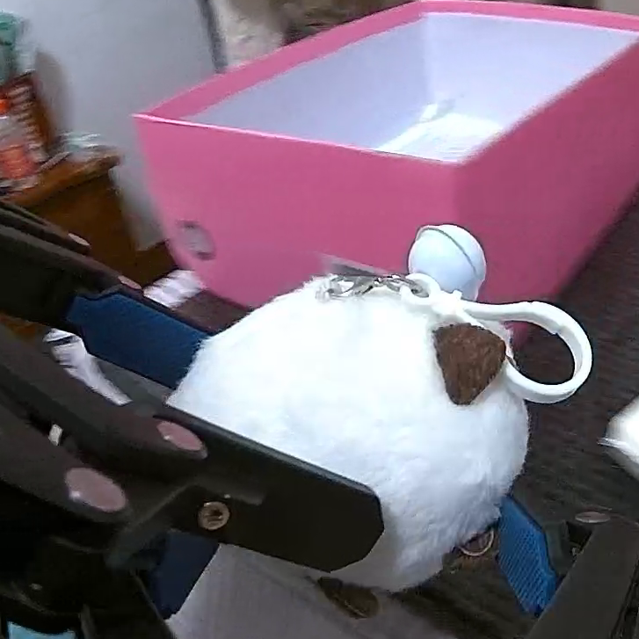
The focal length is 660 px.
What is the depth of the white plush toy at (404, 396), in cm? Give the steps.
Real size ≈ 6.0 cm
Opposite edges: (302, 287), (501, 498)
Size in pixels = √((501 − 302)² + (498 − 287)²) = 290 px
Distance from the camera = focal length × real size ÷ size in pixels = 660 × 6.0 ÷ 290 = 13.7 cm
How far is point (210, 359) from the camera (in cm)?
13.3
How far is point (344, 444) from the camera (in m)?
0.121
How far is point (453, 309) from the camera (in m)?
0.136
